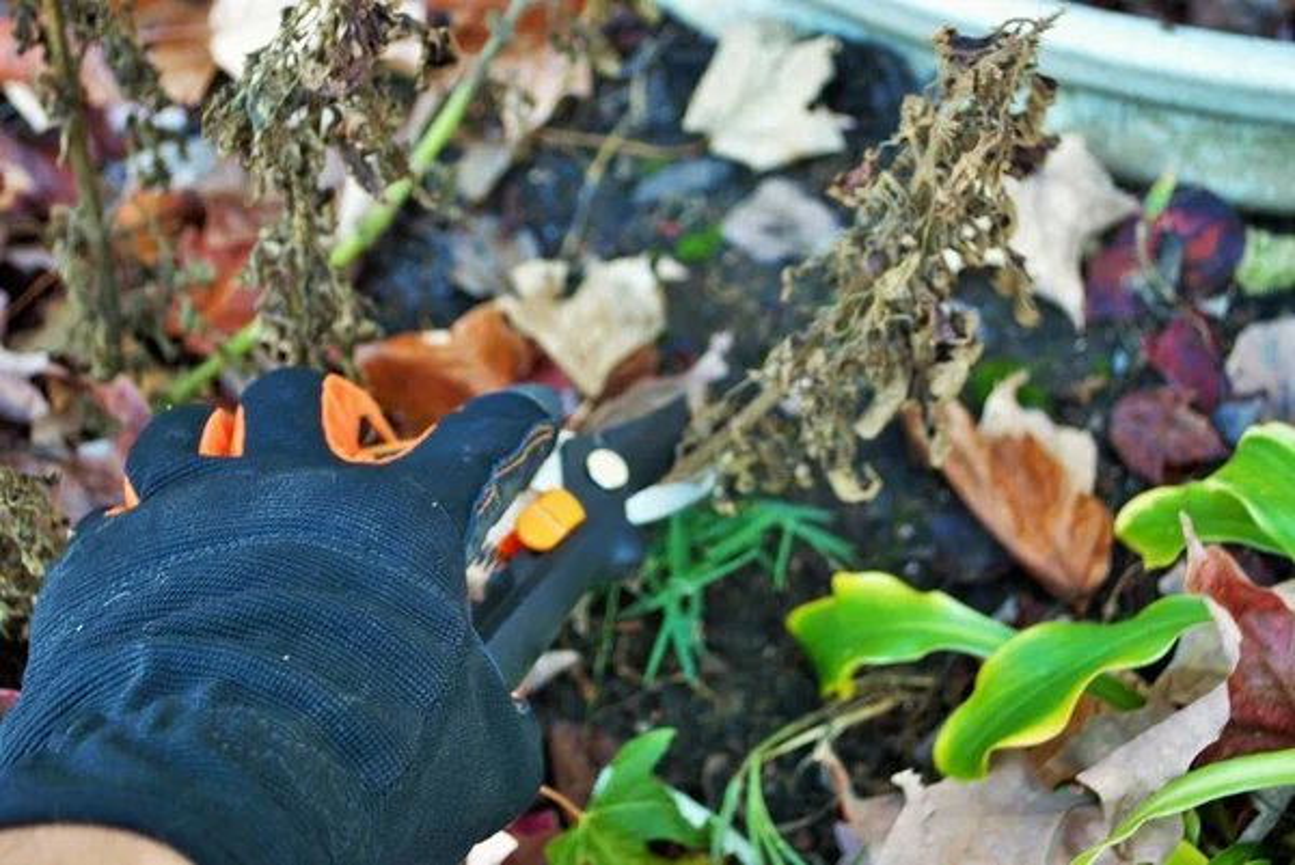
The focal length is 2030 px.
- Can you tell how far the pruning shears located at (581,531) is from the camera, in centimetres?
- 59.5 centimetres
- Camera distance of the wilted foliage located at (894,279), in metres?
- 0.530 metres
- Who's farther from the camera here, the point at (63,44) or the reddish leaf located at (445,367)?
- the reddish leaf located at (445,367)
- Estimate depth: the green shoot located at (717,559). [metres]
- 0.659 metres
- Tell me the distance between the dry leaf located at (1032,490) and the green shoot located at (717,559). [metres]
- 0.103 metres
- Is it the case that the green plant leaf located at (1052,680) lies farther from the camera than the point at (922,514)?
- no
